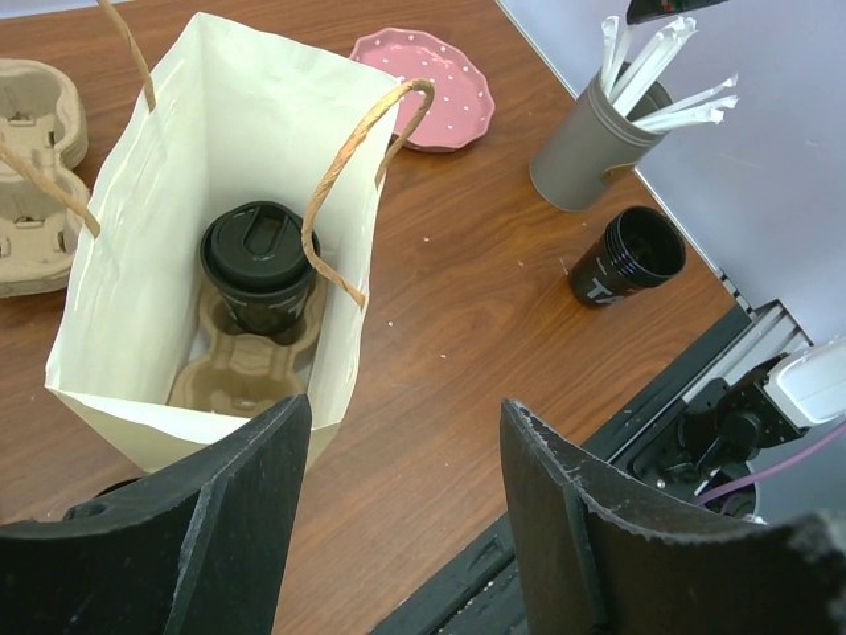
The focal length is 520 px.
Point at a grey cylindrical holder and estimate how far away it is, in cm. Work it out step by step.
Pixel: (598, 146)
Edges: (568, 115), (633, 165)
Apparent size = sqrt((633 - 568)^2 + (165 - 115)^2) = 82 px
Physical size: about 9.7 cm
Distance from the camera = focal length * physical size / apparent size = 520 * 9.7 / 82 = 61.5 cm
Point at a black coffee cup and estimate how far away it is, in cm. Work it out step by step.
Pixel: (656, 252)
Edges: (574, 293), (673, 227)
Apparent size = sqrt((673 - 574)^2 + (293 - 227)^2) = 119 px
Physical size: about 13.0 cm
Distance from the camera = focal length * physical size / apparent size = 520 * 13.0 / 119 = 56.8 cm
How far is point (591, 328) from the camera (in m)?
0.625
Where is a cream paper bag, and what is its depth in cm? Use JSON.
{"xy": [247, 113], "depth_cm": 33.1}
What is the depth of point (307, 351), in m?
0.461
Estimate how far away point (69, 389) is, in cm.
20.2
